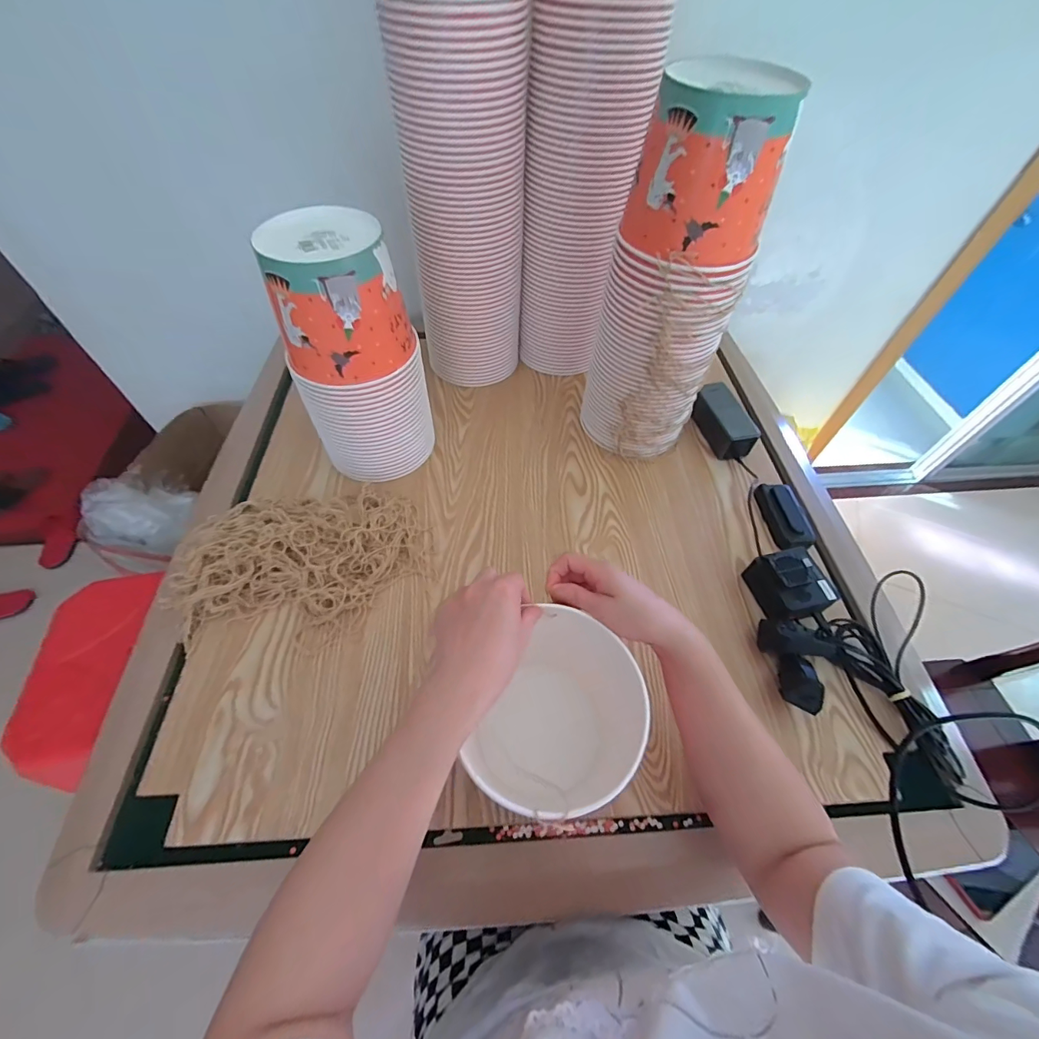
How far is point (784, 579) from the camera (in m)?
0.517
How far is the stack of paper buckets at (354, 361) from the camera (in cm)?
57.0
